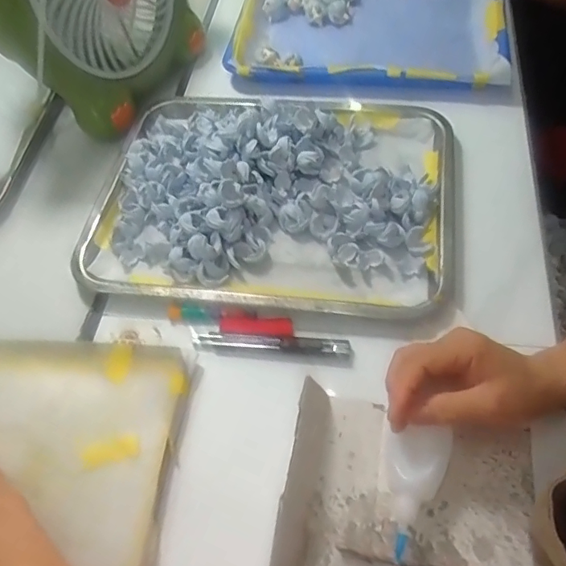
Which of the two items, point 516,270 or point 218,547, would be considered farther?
point 516,270

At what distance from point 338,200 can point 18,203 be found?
0.351 metres

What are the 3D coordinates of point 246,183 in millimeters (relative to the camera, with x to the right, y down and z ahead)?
(-34, -96, 494)

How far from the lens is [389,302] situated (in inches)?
17.67

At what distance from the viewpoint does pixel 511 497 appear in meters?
0.354

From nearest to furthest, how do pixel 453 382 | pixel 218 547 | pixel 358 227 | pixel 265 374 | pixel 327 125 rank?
pixel 453 382, pixel 218 547, pixel 265 374, pixel 358 227, pixel 327 125

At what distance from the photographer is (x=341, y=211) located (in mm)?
483

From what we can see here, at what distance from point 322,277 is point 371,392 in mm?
114

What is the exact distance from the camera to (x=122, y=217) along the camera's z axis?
51.7cm

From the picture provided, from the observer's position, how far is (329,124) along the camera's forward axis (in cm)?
52.9

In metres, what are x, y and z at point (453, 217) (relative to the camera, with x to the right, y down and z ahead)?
(0.163, -0.062, 0.471)

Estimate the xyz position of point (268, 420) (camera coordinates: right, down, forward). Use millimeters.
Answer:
(-11, 113, 420)

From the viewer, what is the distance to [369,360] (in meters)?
0.425

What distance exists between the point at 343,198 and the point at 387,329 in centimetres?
13.9

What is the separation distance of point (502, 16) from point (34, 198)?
593 millimetres

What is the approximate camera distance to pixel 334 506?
36.6cm

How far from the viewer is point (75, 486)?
0.392 meters

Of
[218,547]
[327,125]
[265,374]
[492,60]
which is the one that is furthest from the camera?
[492,60]

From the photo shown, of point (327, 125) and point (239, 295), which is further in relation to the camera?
point (327, 125)

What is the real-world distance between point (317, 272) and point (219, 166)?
13.8cm

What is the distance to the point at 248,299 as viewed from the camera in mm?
448

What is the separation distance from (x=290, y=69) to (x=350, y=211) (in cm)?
22.3

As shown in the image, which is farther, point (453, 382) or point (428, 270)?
point (428, 270)
